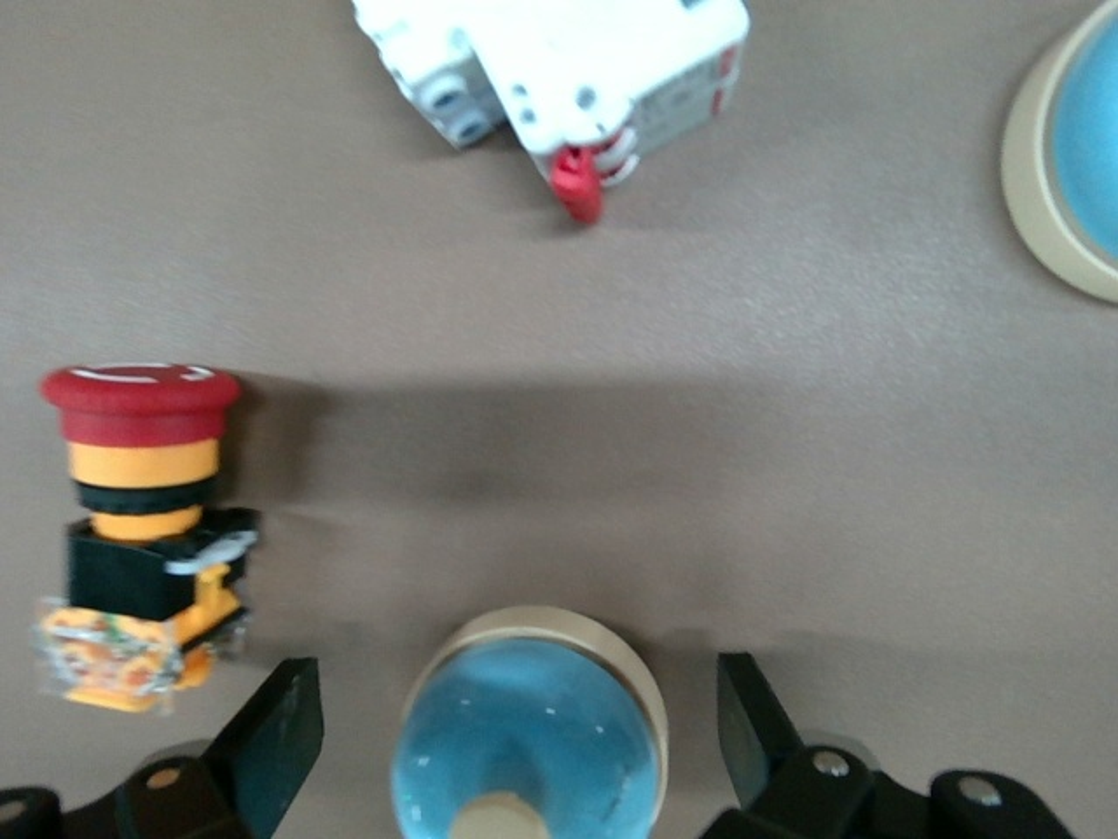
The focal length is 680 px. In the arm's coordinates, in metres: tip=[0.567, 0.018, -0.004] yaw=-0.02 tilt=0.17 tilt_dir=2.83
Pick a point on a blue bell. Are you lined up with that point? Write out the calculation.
Blue bell: pixel (528, 736)
Going straight down, the gripper lands at: (518, 668)
Gap right in the image ≈ 0.008 m
Gap up in the image ≈ -0.002 m
Image right, in the arm's axes = (cos(yaw), sin(yaw)) = (cos(-0.02), sin(-0.02)) = (1.000, -0.020)
Image up, in the arm's axes = (-sin(yaw), cos(yaw)) = (0.020, 1.000)
Move = gap right × image right + gap up × image up = 0.008 × (1.000, -0.020) + (-0.002) × (0.020, 1.000) = (0.008, -0.002) m
Goal = tip + move = (0.567, 0.018) + (0.008, -0.002) = (0.575, 0.016) m
Length of the move = √(0.008² + (-0.002)²) = 0.008 m
Lined up (within 0.02 m)? 0.008 < 0.02, so yes
